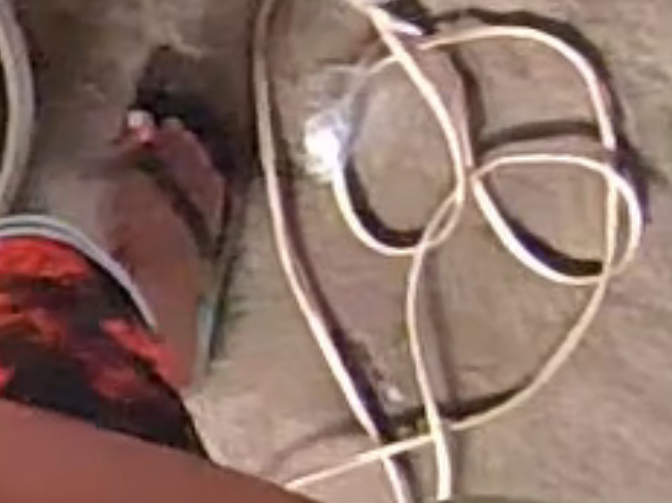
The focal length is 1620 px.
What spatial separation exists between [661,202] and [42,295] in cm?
69.9

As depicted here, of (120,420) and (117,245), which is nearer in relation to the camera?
(120,420)

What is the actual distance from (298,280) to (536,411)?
23.3 centimetres

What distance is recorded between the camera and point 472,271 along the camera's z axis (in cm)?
133.9

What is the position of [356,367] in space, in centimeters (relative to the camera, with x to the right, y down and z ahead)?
(1.6, 9.5, 132.9)

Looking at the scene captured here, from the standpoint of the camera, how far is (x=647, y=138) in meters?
1.355

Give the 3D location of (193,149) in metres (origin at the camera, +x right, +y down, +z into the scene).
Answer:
(-0.114, -0.081, 1.287)

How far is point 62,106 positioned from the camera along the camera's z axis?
1303 millimetres

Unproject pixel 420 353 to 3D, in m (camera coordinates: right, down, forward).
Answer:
(0.069, 0.083, 1.338)

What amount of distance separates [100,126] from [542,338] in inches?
15.91

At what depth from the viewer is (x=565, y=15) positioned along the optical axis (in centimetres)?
131.8

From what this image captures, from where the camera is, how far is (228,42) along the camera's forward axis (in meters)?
1.325

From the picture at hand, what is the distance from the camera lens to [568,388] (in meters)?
1.381

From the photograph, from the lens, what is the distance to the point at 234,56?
1.324 meters

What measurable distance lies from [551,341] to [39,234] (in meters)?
0.621

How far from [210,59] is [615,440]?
1.596 ft

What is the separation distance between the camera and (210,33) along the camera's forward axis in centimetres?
132.7

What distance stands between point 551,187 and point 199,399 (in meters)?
0.338

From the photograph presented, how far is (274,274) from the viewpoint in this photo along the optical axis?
4.321ft

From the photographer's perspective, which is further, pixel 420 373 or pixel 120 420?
pixel 420 373
